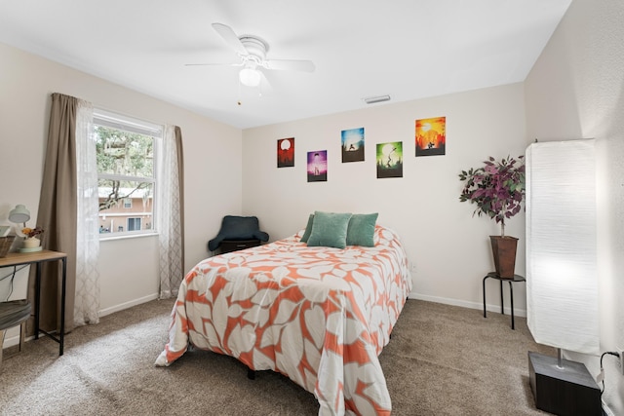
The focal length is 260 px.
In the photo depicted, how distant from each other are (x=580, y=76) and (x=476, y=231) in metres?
1.70

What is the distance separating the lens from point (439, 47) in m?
2.17

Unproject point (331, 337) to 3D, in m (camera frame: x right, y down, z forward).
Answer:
(0.11, 0.69, 1.37)

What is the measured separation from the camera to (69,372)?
1801 millimetres

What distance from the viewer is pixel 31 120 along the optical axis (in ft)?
7.41

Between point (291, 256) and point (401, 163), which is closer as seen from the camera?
point (291, 256)

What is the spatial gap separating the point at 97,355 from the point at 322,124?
350cm

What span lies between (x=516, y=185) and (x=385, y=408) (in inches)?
90.9

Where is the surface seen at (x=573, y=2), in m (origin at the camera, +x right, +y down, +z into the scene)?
(1.70, -1.34, 1.66)

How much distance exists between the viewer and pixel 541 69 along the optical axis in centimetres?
227

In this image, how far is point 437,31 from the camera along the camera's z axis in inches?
77.6

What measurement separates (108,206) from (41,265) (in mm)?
850

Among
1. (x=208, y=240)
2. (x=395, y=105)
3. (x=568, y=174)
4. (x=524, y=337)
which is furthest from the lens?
(x=208, y=240)

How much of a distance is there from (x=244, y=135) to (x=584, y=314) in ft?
14.8

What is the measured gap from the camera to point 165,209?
10.8ft

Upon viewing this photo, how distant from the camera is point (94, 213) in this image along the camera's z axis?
8.57 feet

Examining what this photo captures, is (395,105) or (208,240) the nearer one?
(395,105)

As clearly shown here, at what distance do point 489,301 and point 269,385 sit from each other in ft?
8.41

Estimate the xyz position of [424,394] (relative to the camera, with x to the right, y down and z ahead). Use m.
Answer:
(0.70, 1.15, 1.59)

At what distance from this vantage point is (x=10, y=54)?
2.14 m

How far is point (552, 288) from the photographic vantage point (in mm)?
1472

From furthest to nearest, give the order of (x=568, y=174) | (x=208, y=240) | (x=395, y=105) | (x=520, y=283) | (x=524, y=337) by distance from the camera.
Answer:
(x=208, y=240)
(x=395, y=105)
(x=520, y=283)
(x=524, y=337)
(x=568, y=174)

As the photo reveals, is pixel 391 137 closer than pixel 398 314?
No
